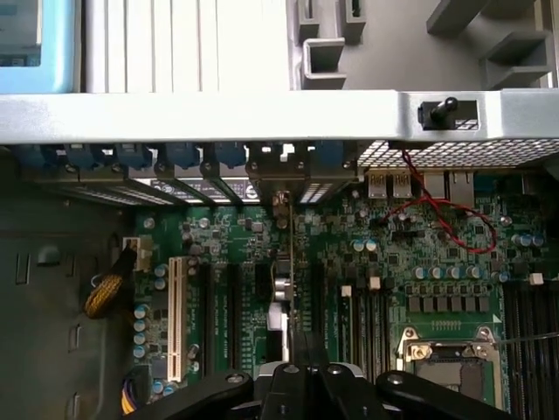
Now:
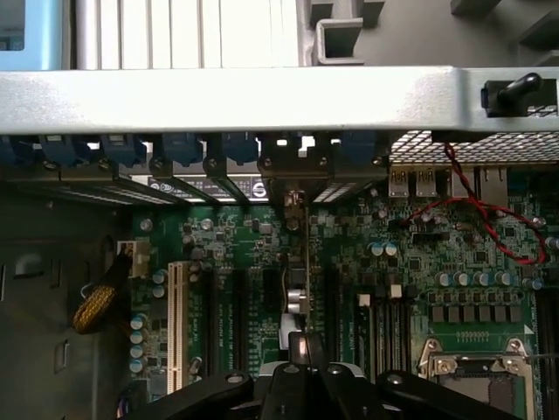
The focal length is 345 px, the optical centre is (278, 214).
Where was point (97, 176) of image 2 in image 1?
[110, 177]
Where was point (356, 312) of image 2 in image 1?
[340, 303]
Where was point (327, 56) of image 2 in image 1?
[313, 71]
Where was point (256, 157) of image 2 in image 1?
[244, 161]
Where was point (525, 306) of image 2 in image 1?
[493, 297]
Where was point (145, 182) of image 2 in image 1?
[149, 184]
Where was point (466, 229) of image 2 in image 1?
[440, 227]
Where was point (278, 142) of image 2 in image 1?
[263, 149]
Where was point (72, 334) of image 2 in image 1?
[83, 319]
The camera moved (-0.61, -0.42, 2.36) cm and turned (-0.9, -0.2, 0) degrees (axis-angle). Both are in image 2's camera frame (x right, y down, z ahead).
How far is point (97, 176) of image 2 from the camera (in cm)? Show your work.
Same point in image 1: (110, 177)
Lens distortion: small
Without the rotation = (110, 177) rotated by (0.9, 0.2, 0) degrees = (111, 172)
Shift in x = 111 - 97 = 14 px
Pixels from centre = 111 - 278 = -167 px
Depth = (focal length × move right - pixels from centre × move ahead) / shift = (345 × (-0.61) - (-167) × 2.36) / 14 = (-210.45 - (-394.12)) / 14 = 183.67 / 14 = 13.1 cm
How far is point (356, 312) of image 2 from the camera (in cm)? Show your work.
Same point in image 1: (340, 303)
Lens distortion: small
Without the rotation = (340, 303) rotated by (0.9, 0.2, 0) degrees = (341, 297)
Shift in x = 341 - 356 = -15 px
Pixels from centre = 341 - 278 = 63 px
Depth = (focal length × move right - pixels from centre × move ahead) / shift = (345 × (-0.61) - 63 × 2.36) / (-15) = (-210.45 - 148.68) / (-15) = -359.13 / (-15) = 23.9 cm
